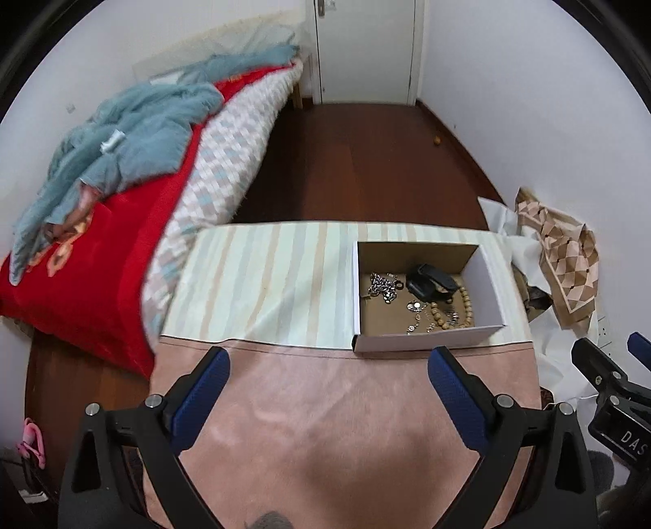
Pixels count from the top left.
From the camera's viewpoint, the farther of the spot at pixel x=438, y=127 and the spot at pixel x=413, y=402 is the spot at pixel x=438, y=127.
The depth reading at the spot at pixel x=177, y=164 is 46.3 cm.
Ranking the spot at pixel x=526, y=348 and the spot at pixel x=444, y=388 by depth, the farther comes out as the spot at pixel x=526, y=348.
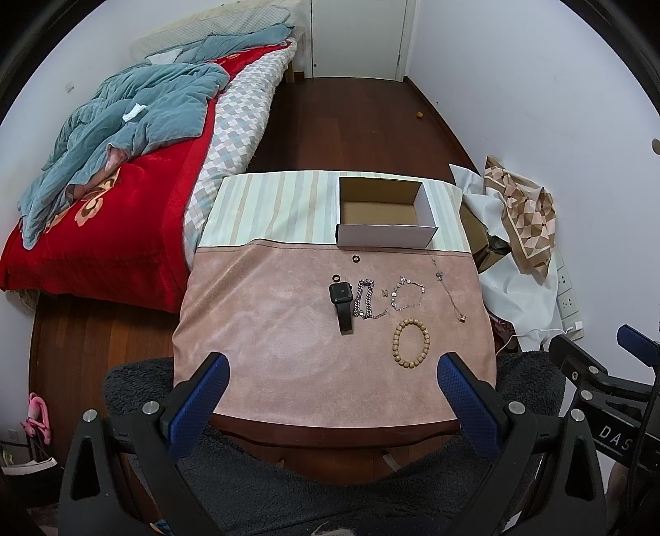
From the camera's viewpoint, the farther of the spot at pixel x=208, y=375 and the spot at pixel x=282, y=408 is the spot at pixel x=282, y=408.
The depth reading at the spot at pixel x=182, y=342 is 38.7 cm.
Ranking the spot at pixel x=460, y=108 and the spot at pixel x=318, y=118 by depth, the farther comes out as the spot at pixel x=318, y=118.
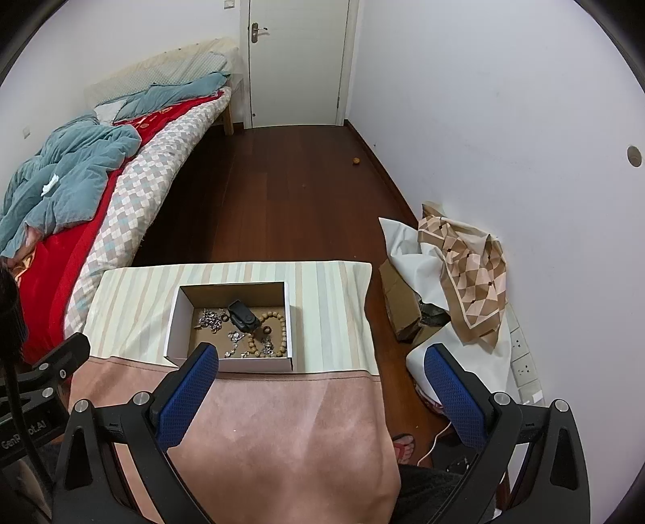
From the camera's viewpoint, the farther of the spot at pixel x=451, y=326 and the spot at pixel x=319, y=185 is the spot at pixel x=319, y=185.
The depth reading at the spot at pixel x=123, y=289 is 40.9 cm.
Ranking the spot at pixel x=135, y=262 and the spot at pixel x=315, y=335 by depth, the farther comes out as the spot at pixel x=135, y=262.
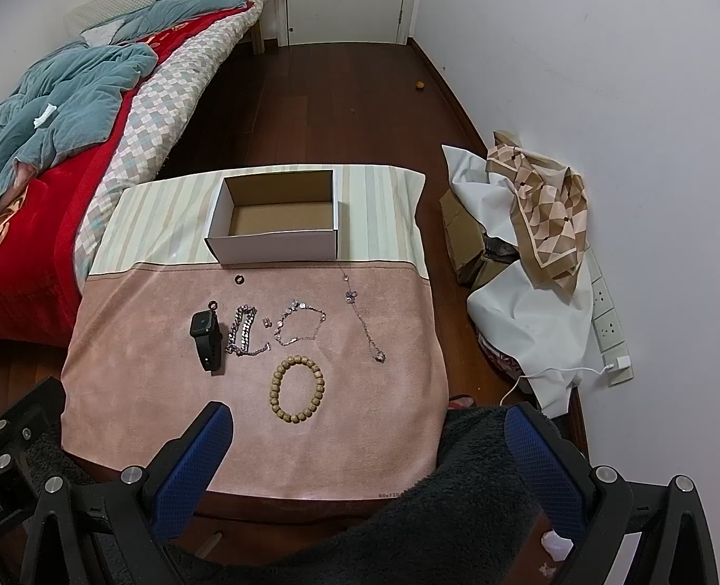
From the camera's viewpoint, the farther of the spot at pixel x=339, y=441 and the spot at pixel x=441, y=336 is the spot at pixel x=441, y=336.
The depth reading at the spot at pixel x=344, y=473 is 34.3 cm.
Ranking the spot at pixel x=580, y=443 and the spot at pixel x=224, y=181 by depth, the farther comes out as the spot at pixel x=580, y=443.
